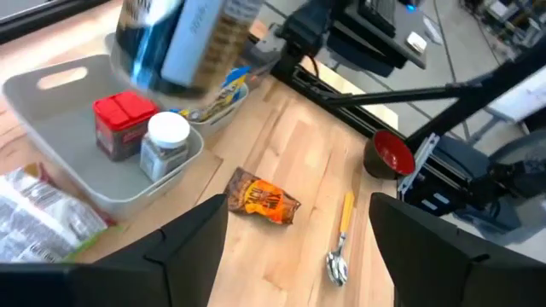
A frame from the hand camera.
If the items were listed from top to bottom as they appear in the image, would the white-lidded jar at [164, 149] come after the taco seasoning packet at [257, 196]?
no
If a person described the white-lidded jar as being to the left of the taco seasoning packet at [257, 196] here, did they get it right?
yes
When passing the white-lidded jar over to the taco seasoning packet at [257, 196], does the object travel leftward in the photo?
no
